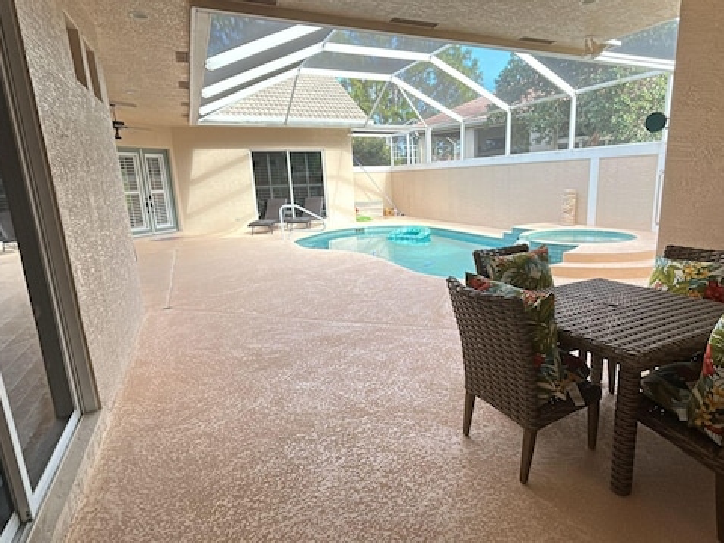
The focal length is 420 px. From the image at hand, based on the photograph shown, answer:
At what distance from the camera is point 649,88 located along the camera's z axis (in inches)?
255

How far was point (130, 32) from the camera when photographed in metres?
3.58

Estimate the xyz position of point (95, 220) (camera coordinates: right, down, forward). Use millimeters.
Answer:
(-1570, -301, 2681)

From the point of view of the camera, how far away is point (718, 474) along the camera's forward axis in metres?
1.28

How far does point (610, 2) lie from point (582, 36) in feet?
2.83

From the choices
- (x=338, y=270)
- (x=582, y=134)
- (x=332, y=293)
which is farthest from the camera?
(x=582, y=134)

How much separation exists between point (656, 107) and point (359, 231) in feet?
21.5

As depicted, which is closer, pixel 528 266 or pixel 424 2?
pixel 528 266

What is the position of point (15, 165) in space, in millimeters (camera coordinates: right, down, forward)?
(-1457, -452, 1942)

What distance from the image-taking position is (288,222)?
32.8 feet

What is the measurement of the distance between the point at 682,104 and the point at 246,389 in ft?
10.8

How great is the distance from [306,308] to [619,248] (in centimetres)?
393

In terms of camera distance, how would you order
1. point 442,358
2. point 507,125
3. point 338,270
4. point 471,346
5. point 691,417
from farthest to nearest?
1. point 507,125
2. point 338,270
3. point 442,358
4. point 471,346
5. point 691,417

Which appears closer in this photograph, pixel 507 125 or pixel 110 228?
pixel 110 228

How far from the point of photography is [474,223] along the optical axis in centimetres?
1017

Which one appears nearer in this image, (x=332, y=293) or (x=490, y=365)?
(x=490, y=365)

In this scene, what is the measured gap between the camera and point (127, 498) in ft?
5.87

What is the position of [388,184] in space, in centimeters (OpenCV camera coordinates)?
(88, -271, 1321)

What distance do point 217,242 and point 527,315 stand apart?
8.13m

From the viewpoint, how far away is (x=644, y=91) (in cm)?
654

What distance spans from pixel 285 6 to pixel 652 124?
4.13m

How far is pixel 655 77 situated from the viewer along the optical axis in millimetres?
6277

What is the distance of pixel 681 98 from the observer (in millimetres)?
2581
